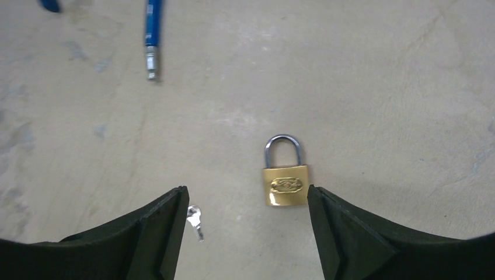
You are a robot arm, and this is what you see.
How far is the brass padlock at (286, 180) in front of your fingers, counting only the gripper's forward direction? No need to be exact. 4 cm
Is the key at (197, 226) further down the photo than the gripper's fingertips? yes
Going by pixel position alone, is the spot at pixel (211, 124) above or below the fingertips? above
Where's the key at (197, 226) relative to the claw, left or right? left
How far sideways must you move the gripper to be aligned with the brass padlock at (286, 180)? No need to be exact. right 3 cm
